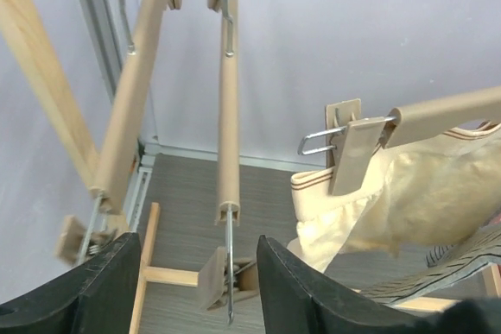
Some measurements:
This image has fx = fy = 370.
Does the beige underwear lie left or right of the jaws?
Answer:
right
